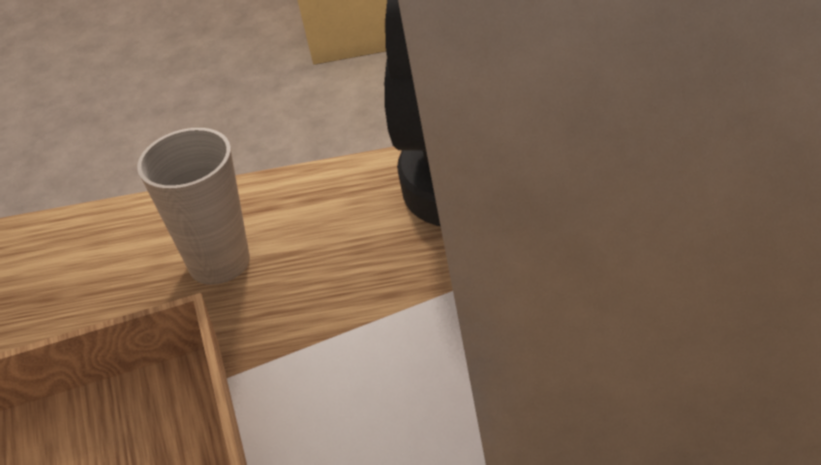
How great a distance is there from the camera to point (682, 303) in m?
0.751

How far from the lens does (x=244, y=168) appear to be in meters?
2.794

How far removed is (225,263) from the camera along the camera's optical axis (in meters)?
1.130

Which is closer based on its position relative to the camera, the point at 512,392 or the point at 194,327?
the point at 512,392

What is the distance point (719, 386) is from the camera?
79.4 centimetres

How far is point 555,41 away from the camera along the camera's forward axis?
639 mm

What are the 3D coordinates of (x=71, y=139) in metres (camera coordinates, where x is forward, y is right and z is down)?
(2.963, -0.722, -0.199)

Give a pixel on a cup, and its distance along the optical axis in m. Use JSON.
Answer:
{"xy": [199, 203], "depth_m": 1.077}

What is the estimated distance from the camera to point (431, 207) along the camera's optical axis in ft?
3.734

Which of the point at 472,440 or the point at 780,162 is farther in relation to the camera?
the point at 472,440

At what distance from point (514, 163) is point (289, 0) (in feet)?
8.618

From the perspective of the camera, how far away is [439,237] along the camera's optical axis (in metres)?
1.144

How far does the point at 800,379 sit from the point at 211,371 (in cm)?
41.7

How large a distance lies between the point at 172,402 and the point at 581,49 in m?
0.526

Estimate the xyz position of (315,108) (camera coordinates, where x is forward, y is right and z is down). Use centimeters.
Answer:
(290.7, -19.9, -25.8)

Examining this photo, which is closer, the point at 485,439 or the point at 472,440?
the point at 485,439

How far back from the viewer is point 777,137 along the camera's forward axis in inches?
26.58

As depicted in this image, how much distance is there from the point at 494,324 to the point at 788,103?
7.92 inches
